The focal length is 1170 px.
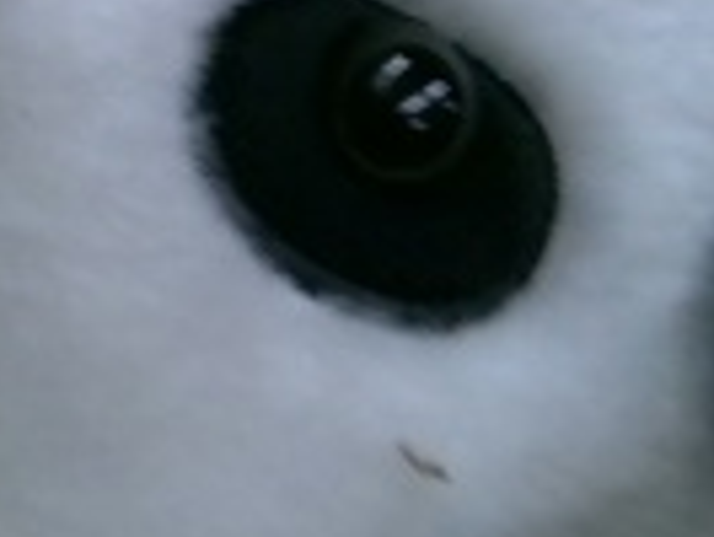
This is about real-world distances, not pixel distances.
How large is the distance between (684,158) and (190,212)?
3.2cm

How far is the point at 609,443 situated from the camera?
81 millimetres

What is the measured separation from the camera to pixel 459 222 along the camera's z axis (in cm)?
7.6

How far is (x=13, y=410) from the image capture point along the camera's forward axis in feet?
0.223

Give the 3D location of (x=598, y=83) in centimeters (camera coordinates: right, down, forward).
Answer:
(1.6, -1.3, 8.5)

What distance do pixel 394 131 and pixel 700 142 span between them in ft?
0.074

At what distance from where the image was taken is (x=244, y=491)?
7.1 cm

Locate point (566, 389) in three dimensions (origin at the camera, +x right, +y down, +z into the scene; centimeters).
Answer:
(1.2, 0.7, 7.9)

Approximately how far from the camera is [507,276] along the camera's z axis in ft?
0.255

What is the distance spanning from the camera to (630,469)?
83 millimetres

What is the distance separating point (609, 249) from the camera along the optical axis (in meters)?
0.080

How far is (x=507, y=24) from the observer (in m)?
0.079

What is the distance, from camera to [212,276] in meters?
0.074

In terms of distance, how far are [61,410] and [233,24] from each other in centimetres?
2.6

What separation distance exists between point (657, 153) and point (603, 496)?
0.023 metres

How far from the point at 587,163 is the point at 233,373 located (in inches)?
1.10

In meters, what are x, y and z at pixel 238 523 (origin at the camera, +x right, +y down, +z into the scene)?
(-0.007, 0.015, 0.070)
